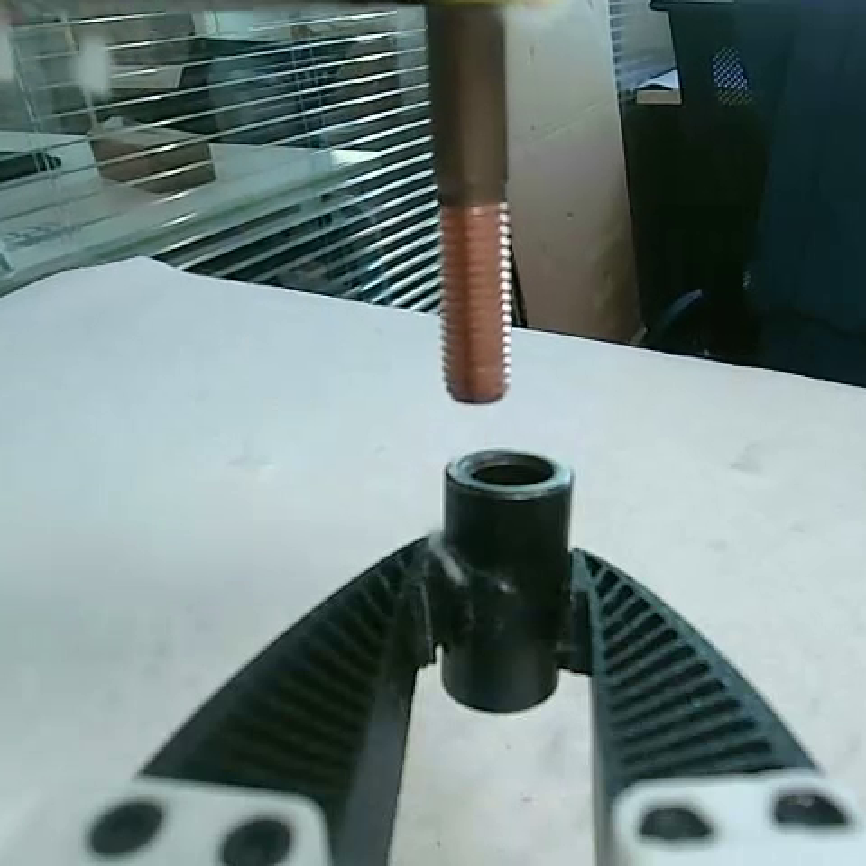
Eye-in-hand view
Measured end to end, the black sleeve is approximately 4 centimetres.
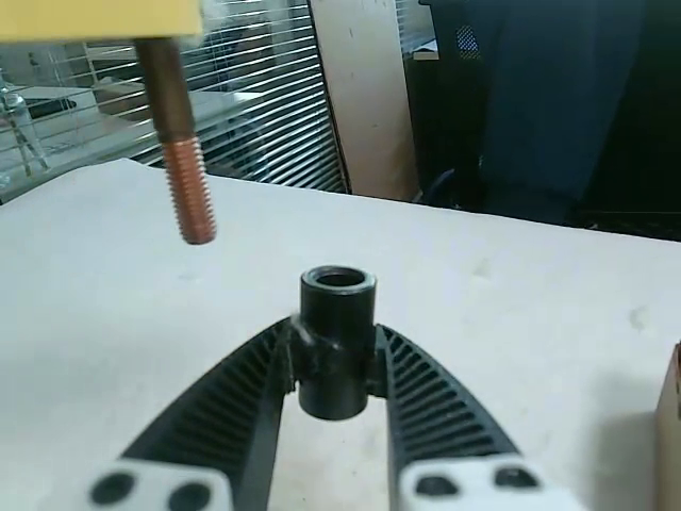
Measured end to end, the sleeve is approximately 4 centimetres.
